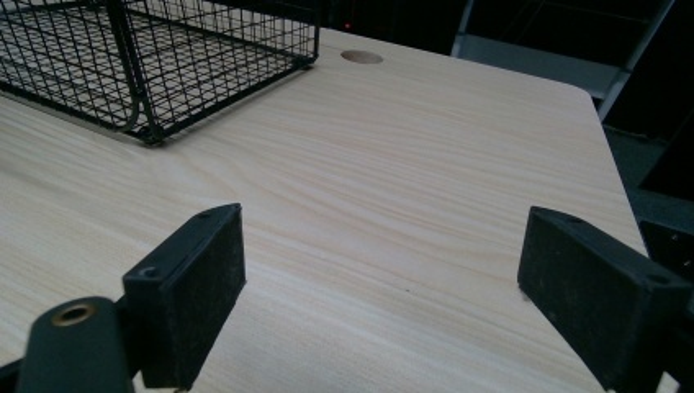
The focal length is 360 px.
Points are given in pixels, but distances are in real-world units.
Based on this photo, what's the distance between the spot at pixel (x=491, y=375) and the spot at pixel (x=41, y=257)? 18.9 cm
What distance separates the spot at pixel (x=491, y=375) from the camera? 13.0 cm
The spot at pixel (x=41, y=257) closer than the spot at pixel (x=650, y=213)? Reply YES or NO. YES
